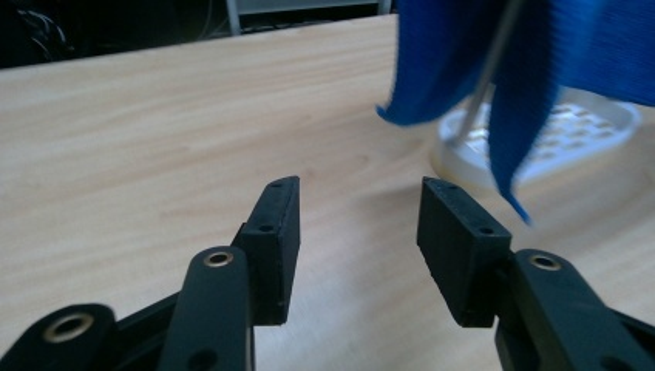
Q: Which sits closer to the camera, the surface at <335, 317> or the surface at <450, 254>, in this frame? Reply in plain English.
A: the surface at <450, 254>
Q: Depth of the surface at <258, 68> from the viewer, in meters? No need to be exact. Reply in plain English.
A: 0.33 meters or so.
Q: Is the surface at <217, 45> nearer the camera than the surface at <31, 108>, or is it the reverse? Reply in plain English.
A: That would be the surface at <31, 108>.
